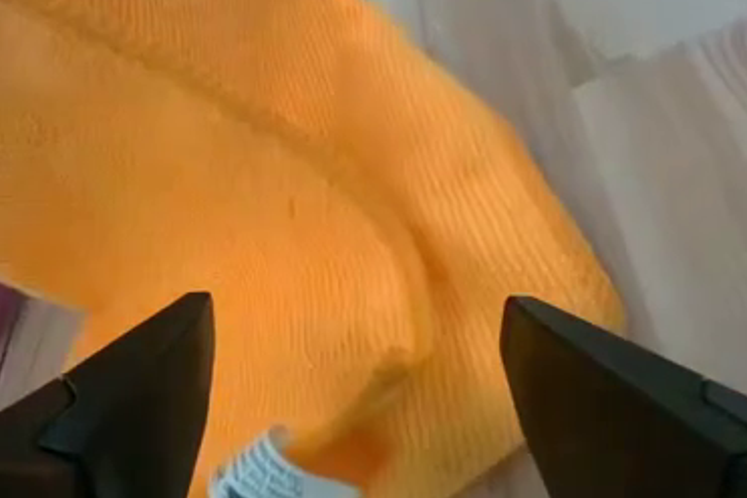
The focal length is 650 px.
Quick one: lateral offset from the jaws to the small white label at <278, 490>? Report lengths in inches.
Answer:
0.6 inches left
